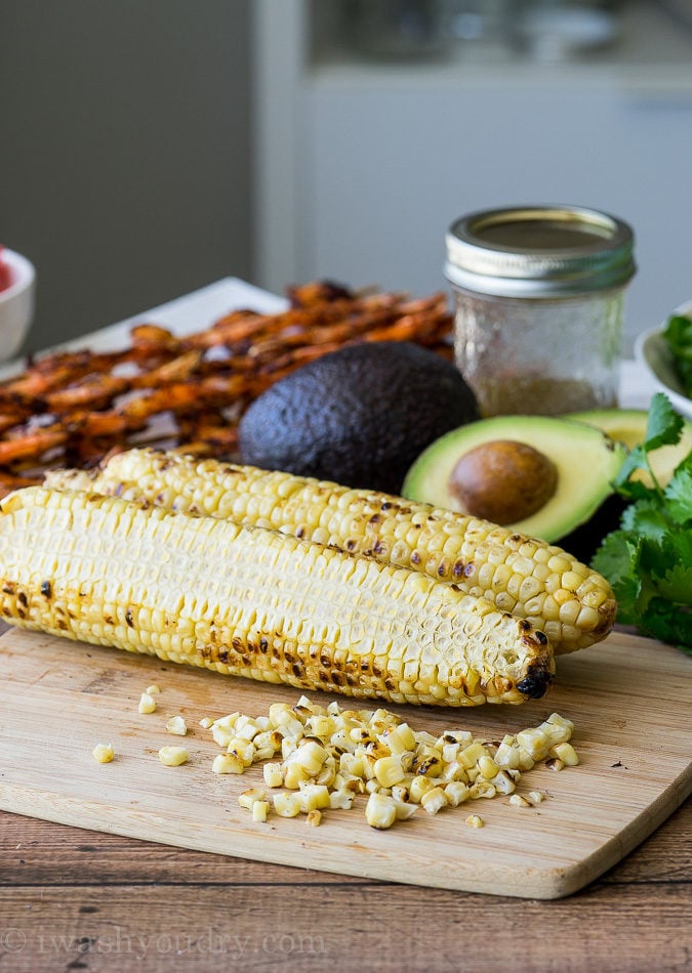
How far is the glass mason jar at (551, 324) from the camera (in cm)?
87.3
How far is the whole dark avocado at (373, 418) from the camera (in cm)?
82.6
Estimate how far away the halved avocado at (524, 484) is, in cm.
78.7
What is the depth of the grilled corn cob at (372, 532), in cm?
74.7
